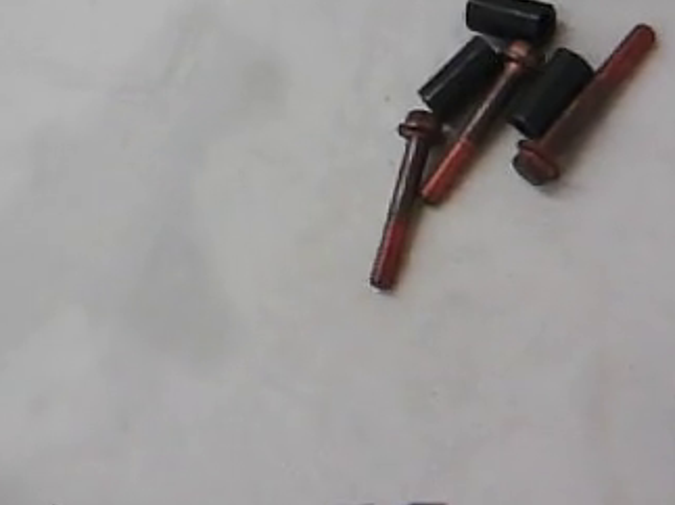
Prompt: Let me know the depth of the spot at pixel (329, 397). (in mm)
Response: 394 mm

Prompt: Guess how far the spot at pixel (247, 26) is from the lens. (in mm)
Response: 486 mm

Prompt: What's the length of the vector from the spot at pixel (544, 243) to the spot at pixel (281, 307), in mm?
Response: 111 mm

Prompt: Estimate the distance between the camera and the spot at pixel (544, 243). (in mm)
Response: 377 mm

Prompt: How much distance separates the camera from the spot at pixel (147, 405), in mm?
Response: 432 mm

